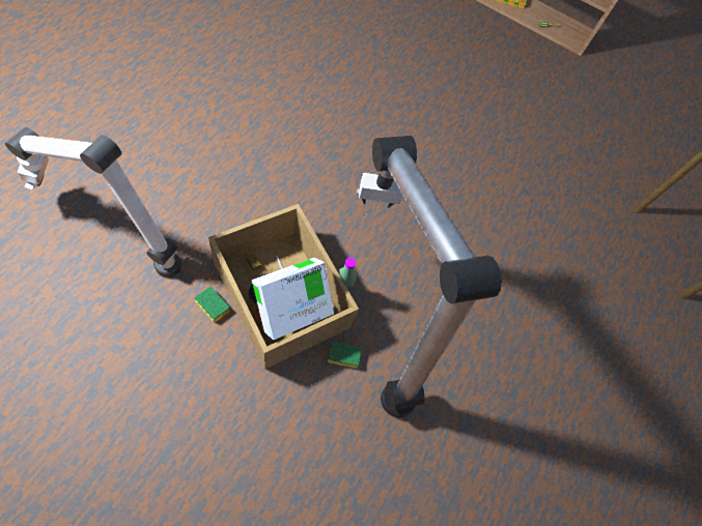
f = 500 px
> How far apart are the sponge seen at (344,354) and the box seen at (293,297) in real space, point to point?
0.28m.
> What is the distance between the spot at (579,351) and the spot at (514,252), measured point to point?
0.41m.
> Is the spot at (338,296) at less than 1m from the camera?
No.
> Is the spot at (215,264) less than 0.75m from the camera?
No.
